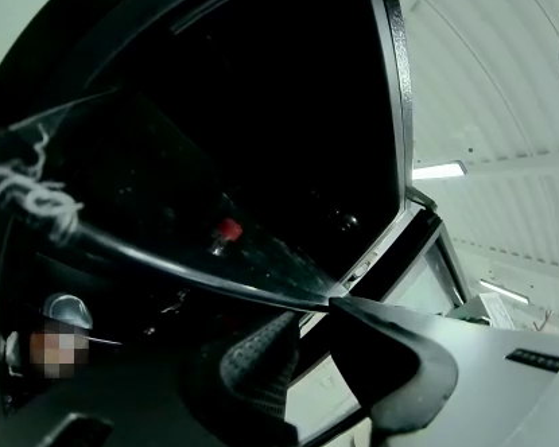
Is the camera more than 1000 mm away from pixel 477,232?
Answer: yes
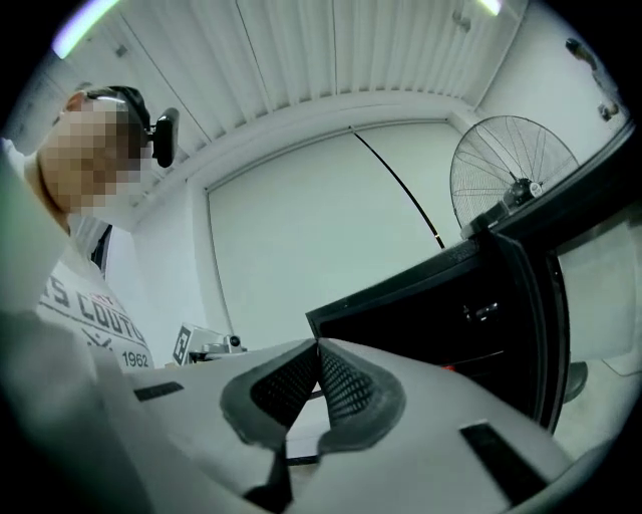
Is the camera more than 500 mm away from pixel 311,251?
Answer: yes
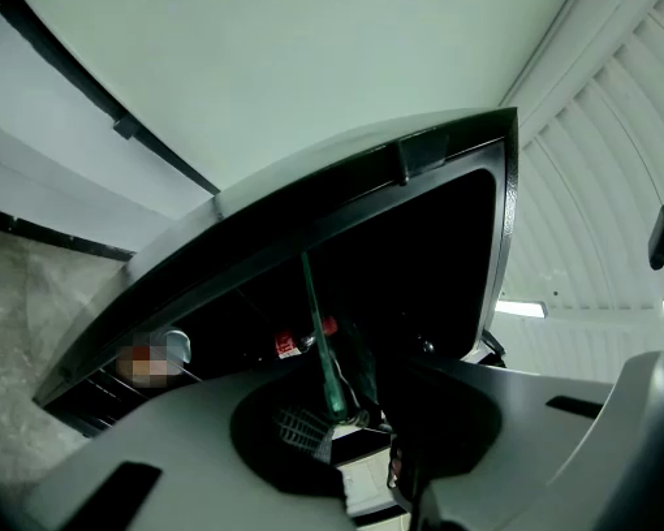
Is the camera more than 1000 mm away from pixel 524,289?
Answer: yes
